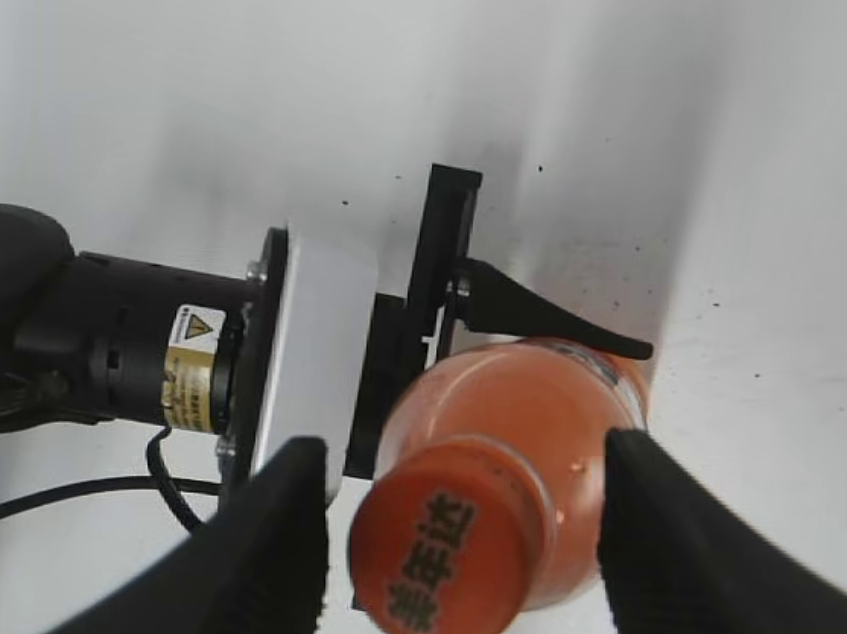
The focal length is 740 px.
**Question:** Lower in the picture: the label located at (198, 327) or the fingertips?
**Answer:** The fingertips

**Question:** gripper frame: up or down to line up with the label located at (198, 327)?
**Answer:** Down

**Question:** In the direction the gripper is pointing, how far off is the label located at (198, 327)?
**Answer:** Approximately 11.9 centimetres

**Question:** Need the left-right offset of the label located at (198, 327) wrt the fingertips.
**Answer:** Left: 8.2 centimetres

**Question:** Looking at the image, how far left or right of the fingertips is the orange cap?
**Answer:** Left: 0.3 centimetres

